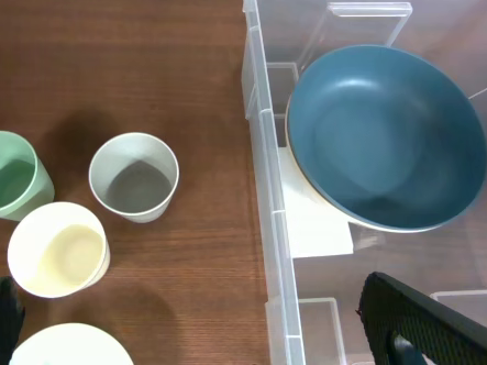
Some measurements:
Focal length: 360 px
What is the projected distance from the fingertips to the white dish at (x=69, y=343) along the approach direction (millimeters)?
approximately 144 millimeters
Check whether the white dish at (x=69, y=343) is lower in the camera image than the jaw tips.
yes
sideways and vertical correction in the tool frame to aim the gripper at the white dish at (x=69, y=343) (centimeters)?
11.1 centimeters to the left; 20.7 centimeters down
